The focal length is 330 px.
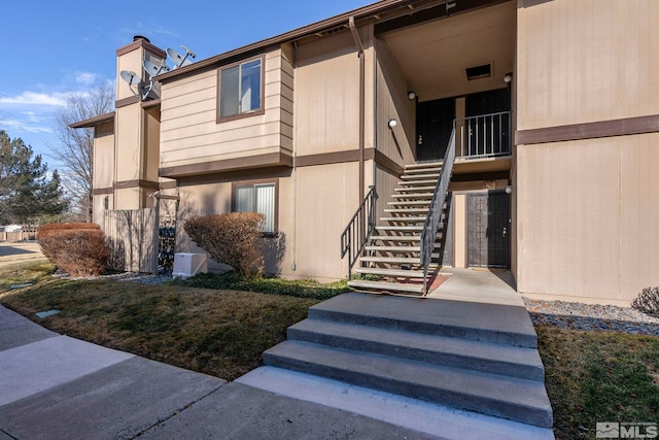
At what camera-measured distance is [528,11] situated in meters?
5.90

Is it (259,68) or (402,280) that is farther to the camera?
(259,68)

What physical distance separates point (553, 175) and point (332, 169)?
415cm

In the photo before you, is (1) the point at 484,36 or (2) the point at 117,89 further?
(2) the point at 117,89

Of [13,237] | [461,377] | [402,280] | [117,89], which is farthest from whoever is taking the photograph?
[13,237]

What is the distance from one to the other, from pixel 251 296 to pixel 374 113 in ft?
14.5

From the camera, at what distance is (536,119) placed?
5.78 metres

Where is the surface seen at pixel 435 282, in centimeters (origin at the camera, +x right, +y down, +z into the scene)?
(202, 120, 638)

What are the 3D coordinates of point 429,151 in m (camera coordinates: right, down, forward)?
(2.97, -2.01, 9.86)

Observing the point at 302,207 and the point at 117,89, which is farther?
the point at 117,89

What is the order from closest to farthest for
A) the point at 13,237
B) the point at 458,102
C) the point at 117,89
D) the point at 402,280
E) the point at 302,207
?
1. the point at 402,280
2. the point at 302,207
3. the point at 458,102
4. the point at 117,89
5. the point at 13,237

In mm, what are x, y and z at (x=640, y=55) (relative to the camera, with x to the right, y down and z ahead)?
(4857, -2569, 5195)

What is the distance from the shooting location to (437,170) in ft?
28.2

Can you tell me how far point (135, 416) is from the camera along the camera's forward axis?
266 centimetres

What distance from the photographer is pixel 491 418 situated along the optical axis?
8.46ft

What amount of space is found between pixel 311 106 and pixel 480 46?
4151mm

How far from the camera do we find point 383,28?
23.6 ft

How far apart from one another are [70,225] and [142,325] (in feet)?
25.1

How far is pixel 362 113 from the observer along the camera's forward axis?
7055 mm

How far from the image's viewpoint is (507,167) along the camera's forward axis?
28.1 ft

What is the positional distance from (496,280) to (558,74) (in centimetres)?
387

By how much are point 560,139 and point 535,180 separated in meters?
0.75

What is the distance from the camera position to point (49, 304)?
19.7 ft
